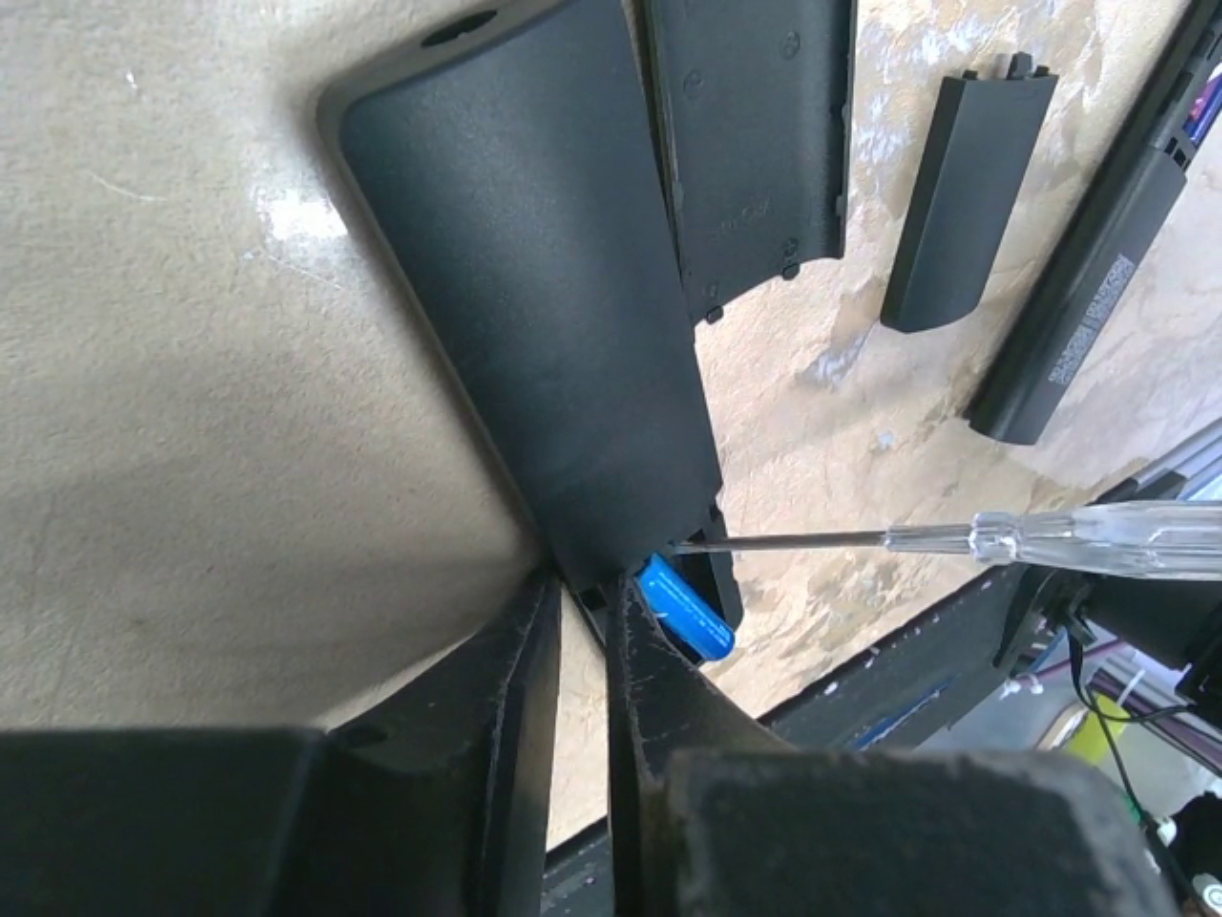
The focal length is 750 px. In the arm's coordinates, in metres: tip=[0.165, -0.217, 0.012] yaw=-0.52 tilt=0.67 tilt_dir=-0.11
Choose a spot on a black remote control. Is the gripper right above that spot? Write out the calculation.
Black remote control: at (518, 287)
Spot straight below the gripper: (582, 587)
Offset right in the picture ≈ -0.013 m
Offset up in the picture ≈ 0.066 m
Picture right, in the arm's axes = (cos(yaw), sin(yaw)) = (cos(-0.52), sin(-0.52)) = (0.868, -0.497)
Picture up, in the arm's axes = (-sin(yaw), cos(yaw)) = (0.497, 0.868)
Move = offset right × picture right + offset up × picture up = -0.013 × (0.868, -0.497) + 0.066 × (0.497, 0.868) = (0.022, 0.064) m
New position = tip + move = (0.165, -0.217) + (0.022, 0.064) = (0.187, -0.153) m
Distance to move = √(0.022² + 0.064²) = 0.068 m
Lined up (within 0.02 m)? 0.068 ≥ 0.02, so no
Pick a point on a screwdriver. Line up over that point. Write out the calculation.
Screwdriver: at (1070, 541)
Spot straight below the gripper: (582, 587)
Offset right in the picture ≈ 0.059 m
Offset up in the picture ≈ 0.023 m
Picture right, in the arm's axes = (cos(yaw), sin(yaw)) = (cos(-0.52), sin(-0.52)) = (0.868, -0.497)
Picture up, in the arm's axes = (-sin(yaw), cos(yaw)) = (0.497, 0.868)
Move = offset right × picture right + offset up × picture up = 0.059 × (0.868, -0.497) + 0.023 × (0.497, 0.868) = (0.063, -0.009) m
New position = tip + move = (0.165, -0.217) + (0.063, -0.009) = (0.228, -0.226) m
Distance to move = √(0.063² + (-0.009)²) = 0.064 m
Lined up before the move (within 0.02 m)? 0.064 ≥ 0.02, so no
